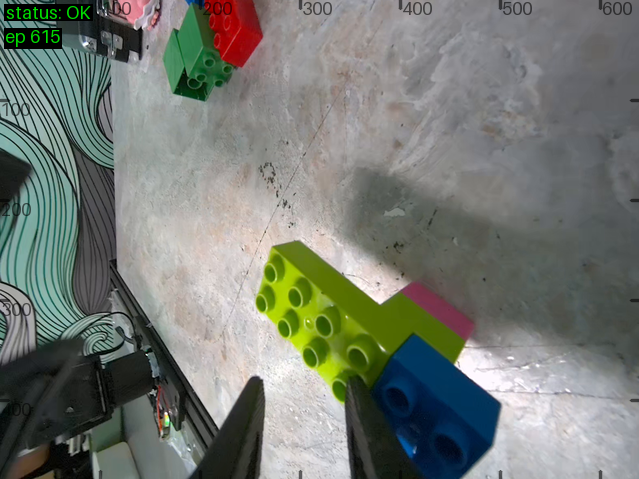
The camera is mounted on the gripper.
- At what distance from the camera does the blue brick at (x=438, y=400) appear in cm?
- Approx. 7.8 centimeters
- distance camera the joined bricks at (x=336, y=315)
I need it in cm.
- Approx. 9.7 centimeters
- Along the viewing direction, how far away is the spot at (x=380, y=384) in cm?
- Approx. 8.7 centimeters
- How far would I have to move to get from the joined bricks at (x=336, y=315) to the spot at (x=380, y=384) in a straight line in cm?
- Approx. 2.4 centimeters
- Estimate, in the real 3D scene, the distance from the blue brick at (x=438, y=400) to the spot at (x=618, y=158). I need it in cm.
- Approx. 9.6 centimeters
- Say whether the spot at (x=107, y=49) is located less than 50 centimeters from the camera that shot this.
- Yes
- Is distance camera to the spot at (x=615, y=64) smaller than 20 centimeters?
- Yes
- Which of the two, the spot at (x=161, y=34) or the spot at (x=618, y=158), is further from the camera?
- The spot at (x=161, y=34)
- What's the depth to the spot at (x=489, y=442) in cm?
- Approx. 7.2 centimeters
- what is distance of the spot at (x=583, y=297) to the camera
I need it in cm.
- Approx. 10.7 centimeters
